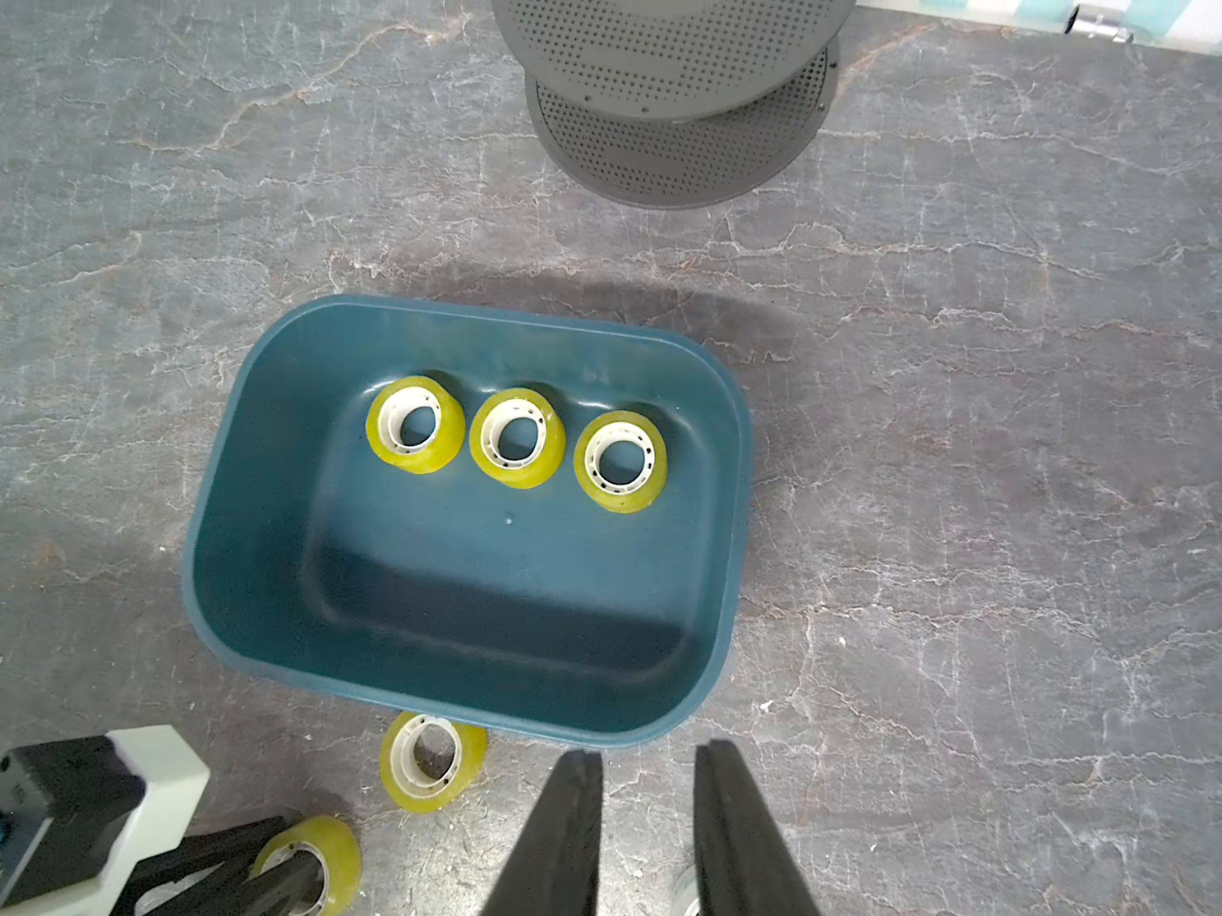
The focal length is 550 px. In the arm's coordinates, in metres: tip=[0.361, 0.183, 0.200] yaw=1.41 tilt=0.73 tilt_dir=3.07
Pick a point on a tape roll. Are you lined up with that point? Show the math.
Tape roll: at (624, 498)
Where the gripper would land if lowered vertically: (678, 709)
Error right in the picture ≈ -0.028 m
Error up in the picture ≈ 0.089 m
Picture right, in the arm's axes = (cos(yaw), sin(yaw)) = (cos(1.41), sin(1.41)) = (0.160, 0.987)
Picture up, in the arm's axes = (-sin(yaw), cos(yaw)) = (-0.987, 0.160)
Move = error right × picture right + error up × picture up = -0.028 × (0.160, 0.987) + 0.089 × (-0.987, 0.160) = (-0.092, -0.013) m
Goal = tip + move = (0.361, 0.183) + (-0.092, -0.013) = (0.269, 0.170) m
Length of the move = √((-0.092)² + (-0.013)²) = 0.093 m
Lined up (within 0.02 m)? 0.093 ≥ 0.02, so no
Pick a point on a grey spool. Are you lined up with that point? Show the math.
Grey spool: at (657, 166)
Where the gripper would land if lowered vertically: (678, 709)
Error right in the picture ≈ -0.012 m
Error up in the picture ≈ 0.284 m
Picture right, in the arm's axes = (cos(yaw), sin(yaw)) = (cos(1.41), sin(1.41)) = (0.160, 0.987)
Picture up, in the arm's axes = (-sin(yaw), cos(yaw)) = (-0.987, 0.160)
Move = error right × picture right + error up × picture up = -0.012 × (0.160, 0.987) + 0.284 × (-0.987, 0.160) = (-0.282, 0.034) m
Goal = tip + move = (0.361, 0.183) + (-0.282, 0.034) = (0.079, 0.217) m
Length of the move = √((-0.282)² + 0.034²) = 0.284 m
Lined up (within 0.02 m)? 0.284 ≥ 0.02, so no
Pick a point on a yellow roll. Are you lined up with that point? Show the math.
Yellow roll: at (416, 392)
Where the gripper would land if lowered vertically: (678, 709)
Error right in the picture ≈ -0.144 m
Error up in the picture ≈ 0.147 m
Picture right, in the arm's axes = (cos(yaw), sin(yaw)) = (cos(1.41), sin(1.41)) = (0.160, 0.987)
Picture up, in the arm's axes = (-sin(yaw), cos(yaw)) = (-0.987, 0.160)
Move = error right × picture right + error up × picture up = -0.144 × (0.160, 0.987) + 0.147 × (-0.987, 0.160) = (-0.168, -0.119) m
Goal = tip + move = (0.361, 0.183) + (-0.168, -0.119) = (0.193, 0.064) m
Length of the move = √((-0.168)² + (-0.119)²) = 0.206 m
Lined up (within 0.02 m)? 0.206 ≥ 0.02, so no
